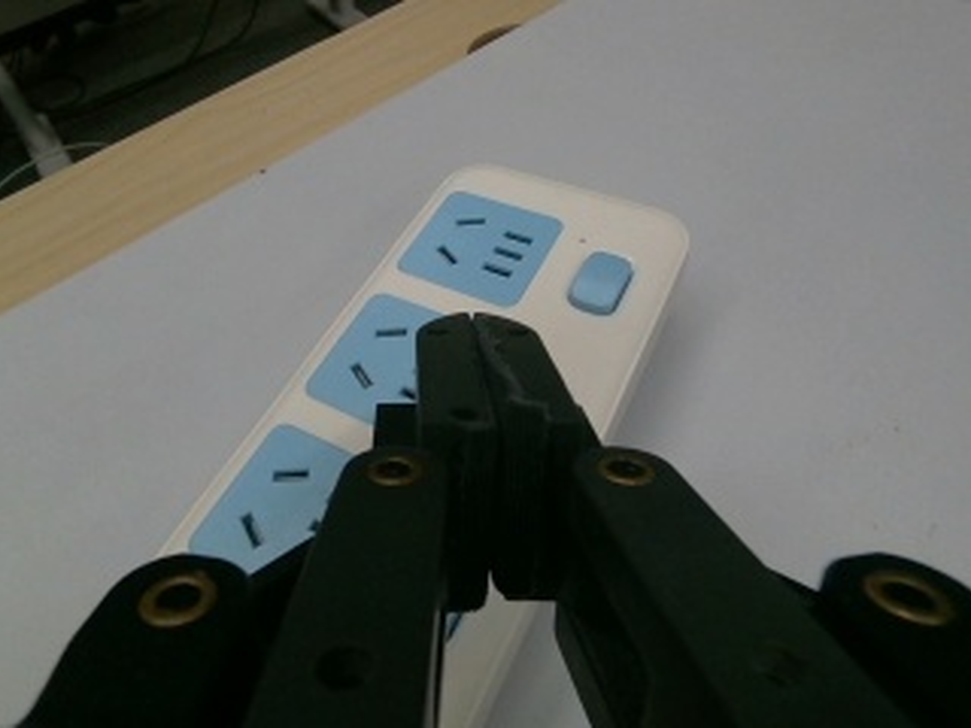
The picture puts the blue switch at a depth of 16.2 centimetres.
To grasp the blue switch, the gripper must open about 1.2 centimetres.
